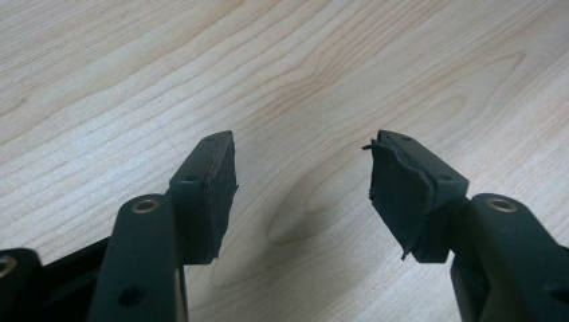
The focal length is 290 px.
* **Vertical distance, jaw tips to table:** 3 centimetres
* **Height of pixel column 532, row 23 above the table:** 0 centimetres
